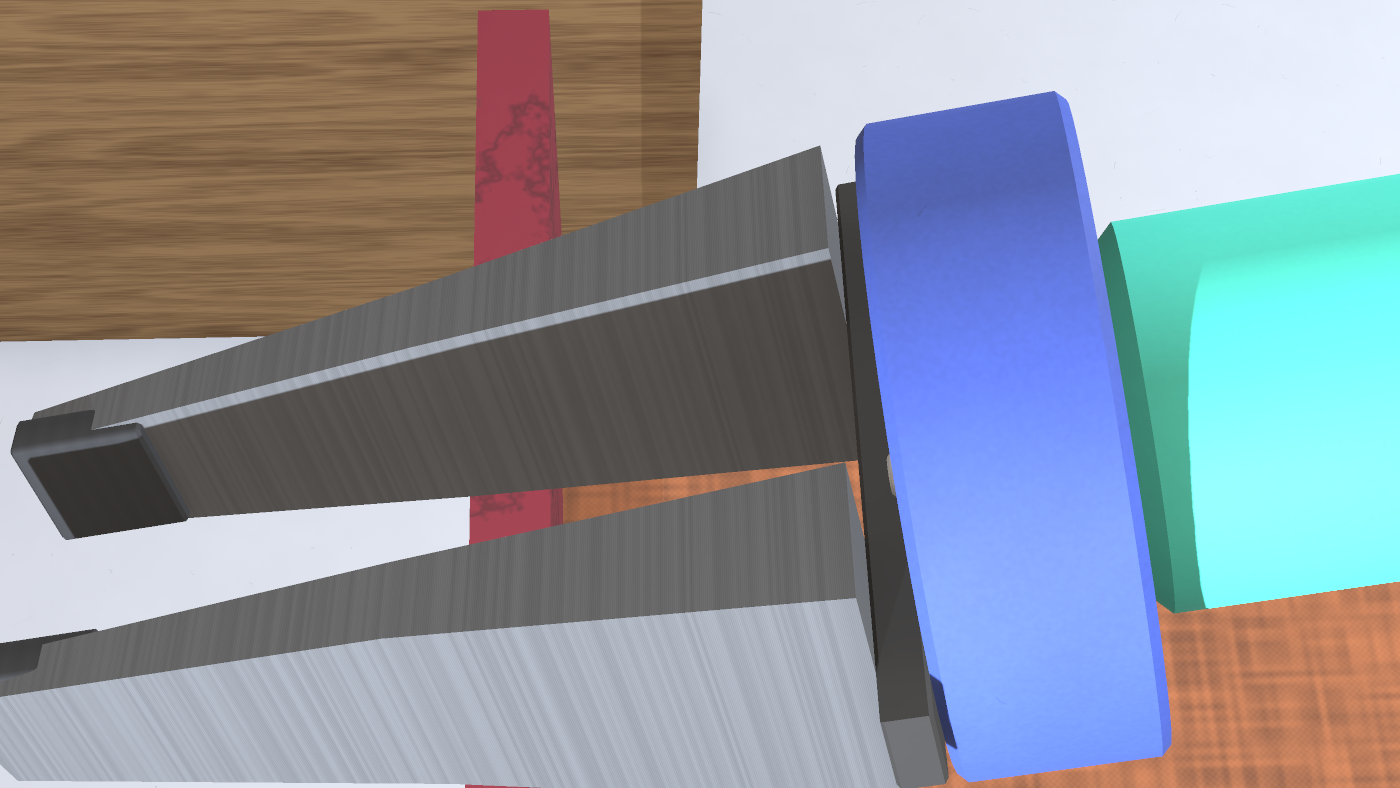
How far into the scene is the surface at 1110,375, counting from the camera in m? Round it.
0.25
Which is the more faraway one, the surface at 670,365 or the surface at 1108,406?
surface at 670,365
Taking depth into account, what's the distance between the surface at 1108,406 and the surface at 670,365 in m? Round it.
0.08
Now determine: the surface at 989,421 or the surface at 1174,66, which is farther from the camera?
surface at 1174,66
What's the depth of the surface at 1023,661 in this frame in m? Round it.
0.26
